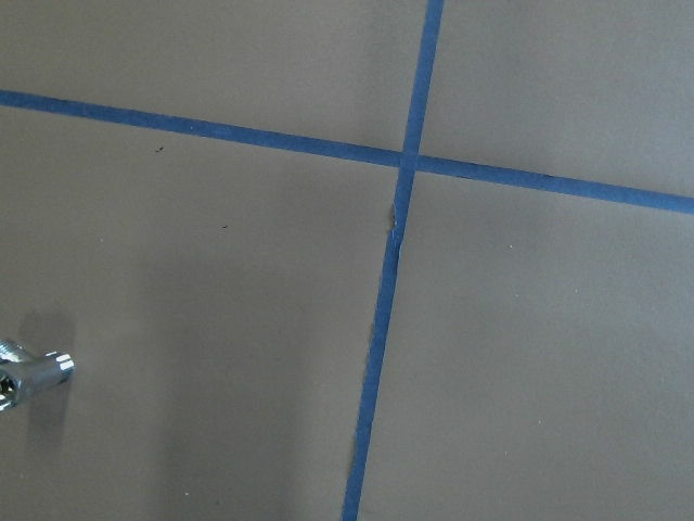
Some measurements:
Operator: Measure the straight-line distance from point (x=650, y=383) to point (x=331, y=30). Use centimetres. Answer in JSON.
Robot: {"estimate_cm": 30.1}
Operator: the depth at point (x=545, y=382), in centimetres? Answer in JSON.
Robot: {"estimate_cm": 31.7}
Operator: Estimate the camera's range to point (x=331, y=30). Use centimetres. Answer in JSON.
Robot: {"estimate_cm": 31.9}
Operator: What's the distance between point (x=620, y=52) and point (x=545, y=382), in centimetres? Answer in JSON.
Robot: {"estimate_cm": 21.3}
Operator: Depth of point (x=354, y=445) from the viewer, in centimetres? Answer in JSON.
Robot: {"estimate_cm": 32.1}
Operator: What's the camera's distance to point (x=620, y=52), in centimetres? Answer in JSON.
Robot: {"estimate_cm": 31.4}
Operator: What's the straight distance from point (x=354, y=445) over to point (x=63, y=488), in centimetres? Answer in JSON.
Robot: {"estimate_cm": 19.2}
Operator: Camera distance of point (x=63, y=488), in centimetres? Answer in JSON.
Robot: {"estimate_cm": 32.6}
